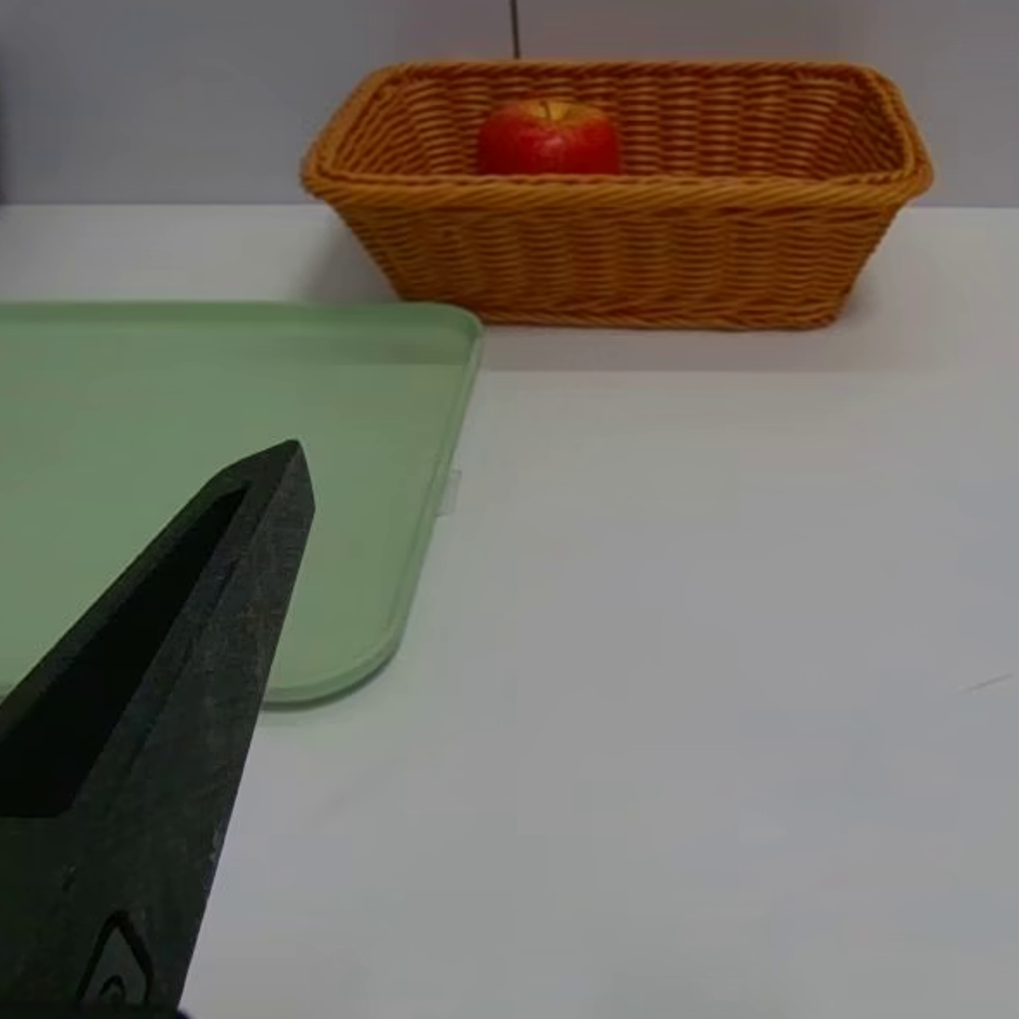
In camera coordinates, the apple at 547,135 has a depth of 22.5 in.
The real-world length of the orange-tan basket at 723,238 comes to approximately 10.5 in.
